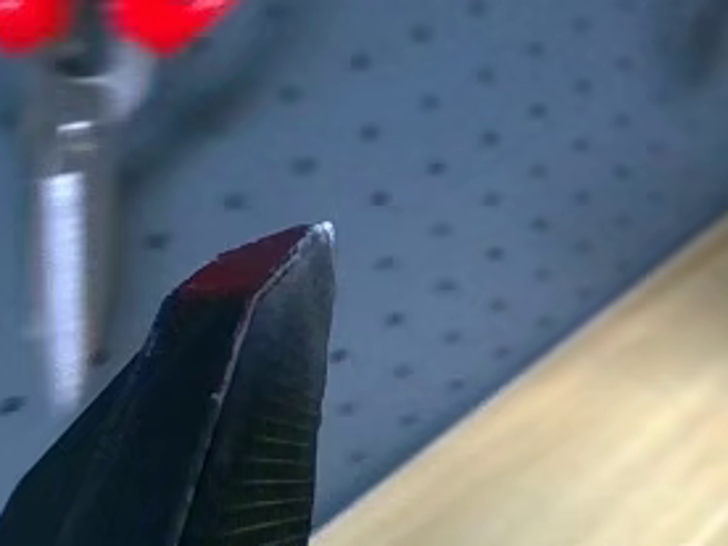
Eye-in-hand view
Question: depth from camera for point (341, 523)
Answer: Approx. 36.9 centimeters.

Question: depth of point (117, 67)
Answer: Approx. 22.5 centimeters.

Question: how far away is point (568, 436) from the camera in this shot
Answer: Approx. 38.3 centimeters.

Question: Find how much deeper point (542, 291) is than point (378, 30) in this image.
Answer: Approx. 12.0 centimeters.

